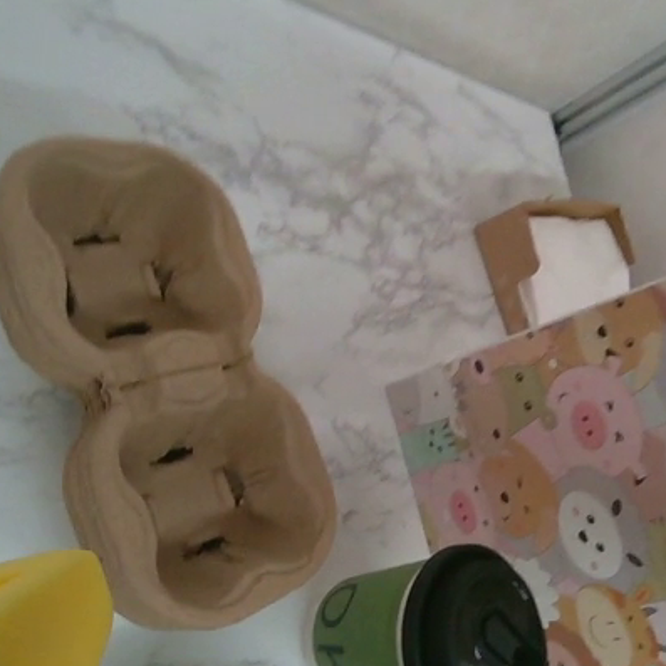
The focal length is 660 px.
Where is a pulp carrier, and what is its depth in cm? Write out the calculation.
Position in the image: (150, 381)
Endpoints: (71, 136), (243, 620)
Apparent size = √((243 − 71)² + (620 − 136)²) = 514 px
Actual size ≈ 21.3 cm
Depth = focal length × actual size / apparent size = 660 × 21.3 / 514 = 27.4 cm
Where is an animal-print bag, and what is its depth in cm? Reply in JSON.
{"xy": [653, 472], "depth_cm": 33.7}
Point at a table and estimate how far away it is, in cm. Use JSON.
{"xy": [385, 188], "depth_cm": 52.9}
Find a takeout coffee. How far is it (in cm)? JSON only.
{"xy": [431, 638], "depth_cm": 29.7}
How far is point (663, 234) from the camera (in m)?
0.769
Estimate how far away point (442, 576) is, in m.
0.314
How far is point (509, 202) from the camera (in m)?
0.660
